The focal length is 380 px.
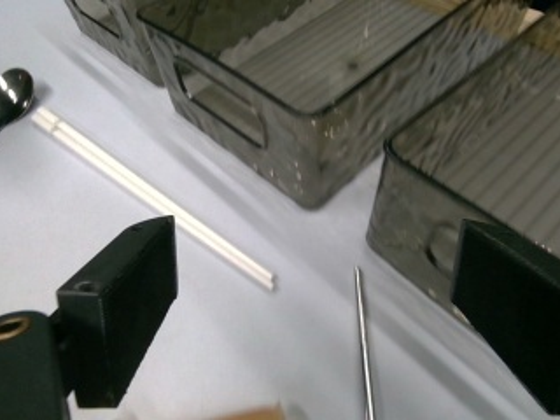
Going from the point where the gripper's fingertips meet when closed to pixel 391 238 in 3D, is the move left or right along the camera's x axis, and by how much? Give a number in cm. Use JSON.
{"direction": "right", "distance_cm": 4.7}

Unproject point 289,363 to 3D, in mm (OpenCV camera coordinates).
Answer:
(5, 73, 182)

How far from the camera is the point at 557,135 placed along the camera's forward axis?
246 millimetres

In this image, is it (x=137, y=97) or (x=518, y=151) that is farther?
(x=137, y=97)

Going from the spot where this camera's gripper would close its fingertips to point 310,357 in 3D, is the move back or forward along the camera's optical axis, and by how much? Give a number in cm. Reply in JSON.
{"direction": "forward", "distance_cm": 7.0}

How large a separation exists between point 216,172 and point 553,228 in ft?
0.66

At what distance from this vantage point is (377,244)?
0.20 m

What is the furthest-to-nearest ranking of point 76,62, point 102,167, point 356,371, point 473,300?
1. point 76,62
2. point 102,167
3. point 356,371
4. point 473,300

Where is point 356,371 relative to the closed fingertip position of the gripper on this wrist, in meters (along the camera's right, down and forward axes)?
(0.028, 0.069, 0.065)

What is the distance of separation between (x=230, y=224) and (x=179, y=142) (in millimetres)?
84

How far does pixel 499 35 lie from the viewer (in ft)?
0.93

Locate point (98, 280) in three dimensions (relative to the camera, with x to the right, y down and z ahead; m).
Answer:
(-0.032, 0.013, 0.067)

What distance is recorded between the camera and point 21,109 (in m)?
0.31

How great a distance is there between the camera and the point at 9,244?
9.34 inches

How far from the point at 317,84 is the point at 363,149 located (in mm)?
97

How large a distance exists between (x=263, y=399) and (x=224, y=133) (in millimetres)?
156

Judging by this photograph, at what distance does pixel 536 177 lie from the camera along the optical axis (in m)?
0.23

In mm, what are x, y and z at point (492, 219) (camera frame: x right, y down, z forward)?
(63, 3, 113)

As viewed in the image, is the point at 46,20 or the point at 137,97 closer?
the point at 137,97

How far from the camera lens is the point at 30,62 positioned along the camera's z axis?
0.35 m

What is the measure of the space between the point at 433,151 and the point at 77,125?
0.26 m

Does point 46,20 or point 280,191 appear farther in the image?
point 46,20

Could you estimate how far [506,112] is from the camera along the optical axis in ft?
0.85

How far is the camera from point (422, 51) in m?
0.20

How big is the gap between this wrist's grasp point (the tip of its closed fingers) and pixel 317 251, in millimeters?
105

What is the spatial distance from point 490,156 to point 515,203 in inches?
1.43

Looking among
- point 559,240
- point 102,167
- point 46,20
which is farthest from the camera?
point 46,20
